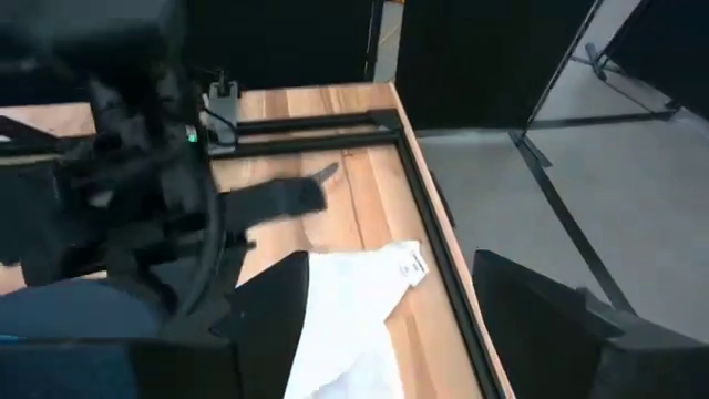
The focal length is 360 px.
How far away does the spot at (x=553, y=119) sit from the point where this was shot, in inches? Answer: 78.9 inches
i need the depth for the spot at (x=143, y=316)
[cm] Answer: 44.6 centimeters
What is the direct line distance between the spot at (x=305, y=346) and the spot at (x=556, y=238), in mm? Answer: 1431 millimeters
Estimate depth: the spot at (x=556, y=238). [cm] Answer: 150.9 centimeters
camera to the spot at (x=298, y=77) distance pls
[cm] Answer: 142.9 centimeters
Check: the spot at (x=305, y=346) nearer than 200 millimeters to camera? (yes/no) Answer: no
